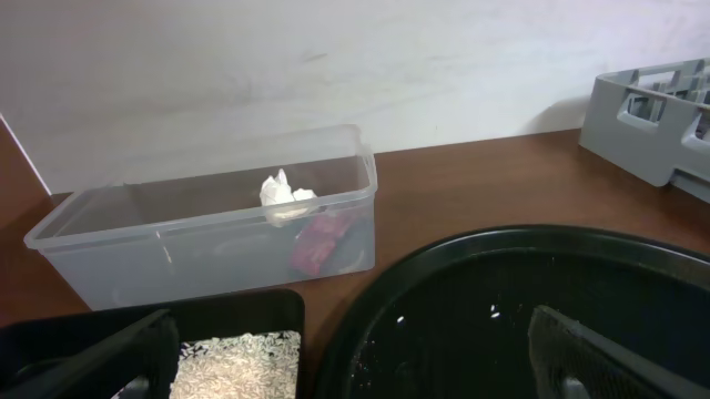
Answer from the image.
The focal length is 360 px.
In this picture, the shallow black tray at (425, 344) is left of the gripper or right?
right
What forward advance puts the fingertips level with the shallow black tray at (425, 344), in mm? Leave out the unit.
133
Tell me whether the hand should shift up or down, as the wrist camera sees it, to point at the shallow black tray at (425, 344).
down
